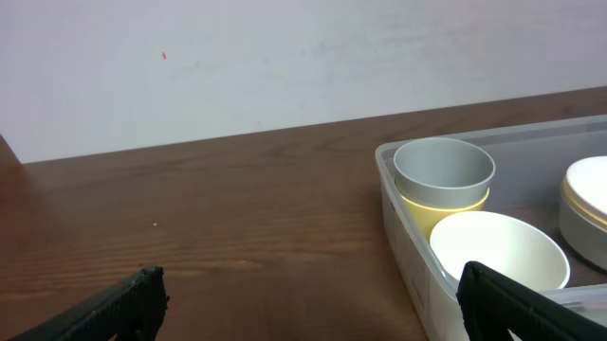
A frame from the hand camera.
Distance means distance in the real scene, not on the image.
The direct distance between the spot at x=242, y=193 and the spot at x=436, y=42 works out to 0.432 m.
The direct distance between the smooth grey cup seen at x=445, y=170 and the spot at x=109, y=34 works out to 0.564 m.
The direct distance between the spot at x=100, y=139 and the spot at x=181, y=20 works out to 0.292 m.
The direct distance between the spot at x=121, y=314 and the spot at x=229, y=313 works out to 0.228 m.
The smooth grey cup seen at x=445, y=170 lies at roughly 0.283 m from the camera.
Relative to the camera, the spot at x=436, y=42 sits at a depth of 0.548 m.
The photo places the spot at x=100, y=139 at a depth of 0.604 m.
